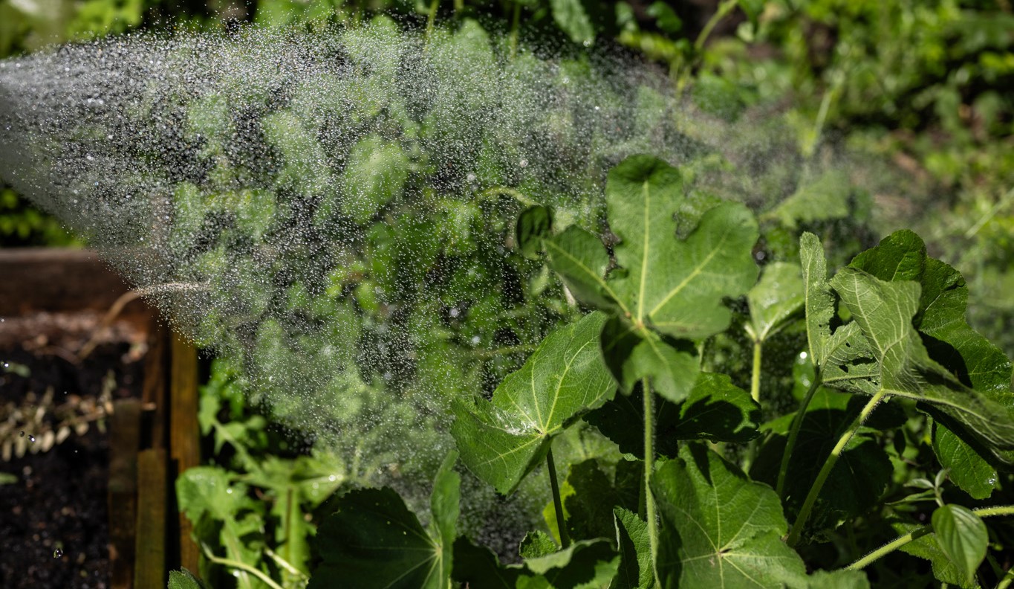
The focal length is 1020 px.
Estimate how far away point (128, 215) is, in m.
0.978
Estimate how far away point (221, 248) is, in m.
1.024
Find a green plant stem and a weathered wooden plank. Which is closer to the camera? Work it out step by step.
Green plant stem: pixel (827, 468), depth ≈ 81.8 cm
Weathered wooden plank: pixel (183, 433), depth ≈ 121.3 cm
Depths: 81.8 < 121.3
Closer: green plant stem
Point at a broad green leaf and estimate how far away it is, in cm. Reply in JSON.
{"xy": [535, 404], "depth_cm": 86.2}
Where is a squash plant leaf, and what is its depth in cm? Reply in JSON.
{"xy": [658, 274], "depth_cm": 70.8}
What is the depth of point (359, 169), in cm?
103.7
